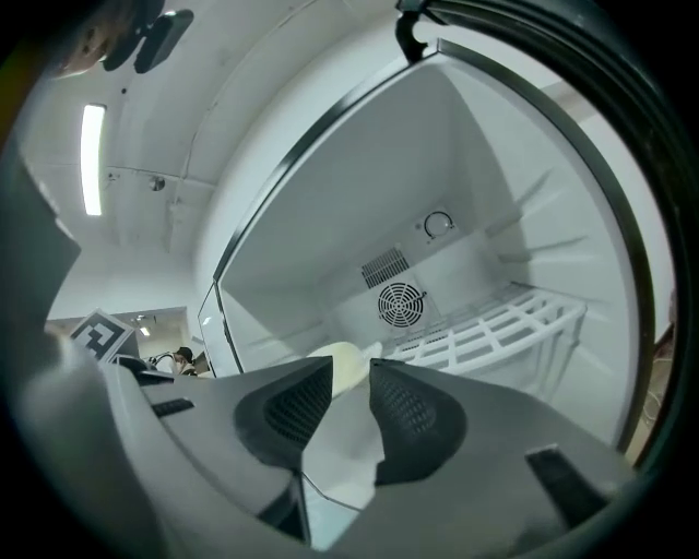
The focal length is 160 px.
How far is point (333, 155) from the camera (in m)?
0.119
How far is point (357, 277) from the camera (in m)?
0.335
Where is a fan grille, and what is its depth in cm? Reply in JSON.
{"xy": [400, 304], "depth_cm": 28.2}
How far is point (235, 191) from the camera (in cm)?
124.9
